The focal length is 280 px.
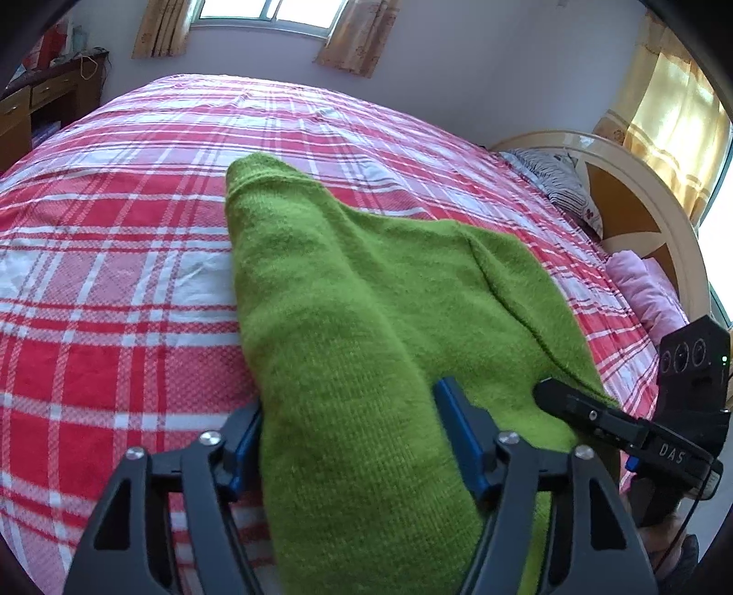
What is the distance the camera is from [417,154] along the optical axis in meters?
0.488

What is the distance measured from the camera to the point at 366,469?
0.216ft

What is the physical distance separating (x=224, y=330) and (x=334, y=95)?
1.010 meters

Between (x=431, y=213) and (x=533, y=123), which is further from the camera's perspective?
(x=533, y=123)

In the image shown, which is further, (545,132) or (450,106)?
(450,106)

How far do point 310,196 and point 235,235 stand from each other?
0.051 m

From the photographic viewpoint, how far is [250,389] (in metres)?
0.108

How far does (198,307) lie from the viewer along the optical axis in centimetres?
12.1

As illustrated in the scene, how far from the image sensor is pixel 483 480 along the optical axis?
0.062m

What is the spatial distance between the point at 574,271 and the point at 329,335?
1.633 ft

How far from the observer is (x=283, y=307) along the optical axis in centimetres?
9.3

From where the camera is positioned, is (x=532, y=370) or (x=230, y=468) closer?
(x=230, y=468)

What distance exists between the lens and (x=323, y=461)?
0.068m

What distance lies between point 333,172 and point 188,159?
160 mm

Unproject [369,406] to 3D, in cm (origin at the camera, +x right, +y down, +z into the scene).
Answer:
(0.3, 2.7, 7.7)

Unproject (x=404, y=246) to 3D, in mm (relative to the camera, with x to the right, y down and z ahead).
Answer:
(30, -41, 174)

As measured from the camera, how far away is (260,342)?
0.090 m

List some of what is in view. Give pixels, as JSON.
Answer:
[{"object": "bed", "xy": [115, 256]}, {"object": "green knitted sweater", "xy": [366, 283]}]
